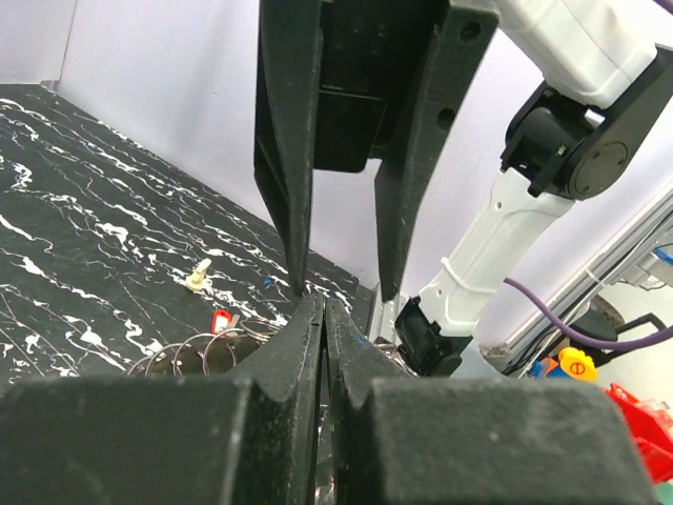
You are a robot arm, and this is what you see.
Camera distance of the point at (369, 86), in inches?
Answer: 7.2 inches
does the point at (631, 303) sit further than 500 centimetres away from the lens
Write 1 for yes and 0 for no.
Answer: 0
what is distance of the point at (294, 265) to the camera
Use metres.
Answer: 0.173 metres
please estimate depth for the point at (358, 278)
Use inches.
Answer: 32.9 inches
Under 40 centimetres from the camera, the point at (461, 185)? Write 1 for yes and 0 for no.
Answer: 0
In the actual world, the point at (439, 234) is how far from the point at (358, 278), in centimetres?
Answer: 18.2 centimetres
